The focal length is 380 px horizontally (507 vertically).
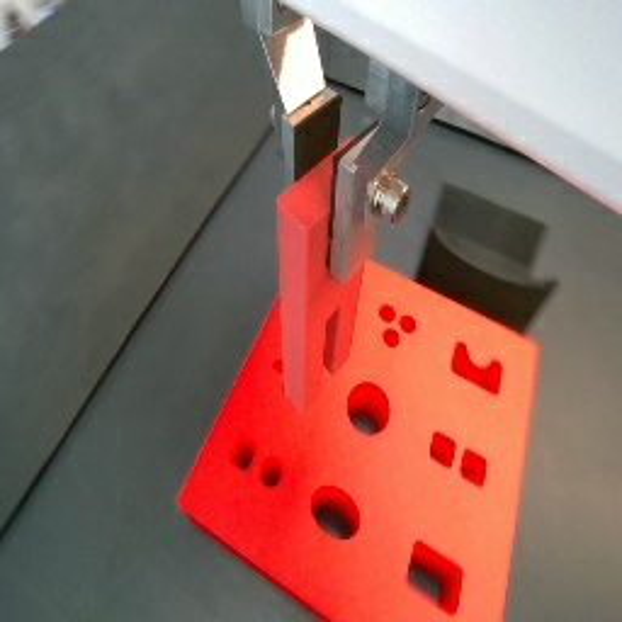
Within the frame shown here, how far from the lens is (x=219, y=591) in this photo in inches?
11.77

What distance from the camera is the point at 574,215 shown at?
0.474m

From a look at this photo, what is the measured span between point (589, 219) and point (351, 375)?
372 millimetres

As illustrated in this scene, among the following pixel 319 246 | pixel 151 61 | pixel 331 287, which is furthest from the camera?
pixel 151 61

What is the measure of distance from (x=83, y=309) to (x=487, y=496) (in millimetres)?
366

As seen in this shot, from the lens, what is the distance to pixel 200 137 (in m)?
0.457

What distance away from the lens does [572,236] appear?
0.458 meters

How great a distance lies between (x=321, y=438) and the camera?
300mm

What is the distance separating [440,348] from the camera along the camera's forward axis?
33.5 cm

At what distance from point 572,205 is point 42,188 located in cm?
59.1

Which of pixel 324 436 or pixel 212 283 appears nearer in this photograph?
pixel 324 436

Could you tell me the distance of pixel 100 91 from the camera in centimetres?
36.7

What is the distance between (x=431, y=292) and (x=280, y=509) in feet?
0.662

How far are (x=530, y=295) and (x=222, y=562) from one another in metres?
0.326

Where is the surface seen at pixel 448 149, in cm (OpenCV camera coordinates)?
(20.2, -17.3, 53.0)

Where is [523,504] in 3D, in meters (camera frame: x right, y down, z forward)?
(0.191, 0.124, 0.327)

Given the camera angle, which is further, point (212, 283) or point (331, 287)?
point (212, 283)

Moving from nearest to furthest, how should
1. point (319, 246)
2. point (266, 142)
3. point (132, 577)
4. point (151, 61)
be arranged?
point (319, 246) → point (132, 577) → point (151, 61) → point (266, 142)

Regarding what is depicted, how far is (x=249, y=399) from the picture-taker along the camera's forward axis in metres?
0.314

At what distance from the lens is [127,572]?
304mm

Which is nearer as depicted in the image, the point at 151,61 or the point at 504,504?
the point at 504,504

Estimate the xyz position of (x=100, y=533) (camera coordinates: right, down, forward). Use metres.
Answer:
(-0.170, 0.138, 0.316)

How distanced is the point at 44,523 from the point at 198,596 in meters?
0.141
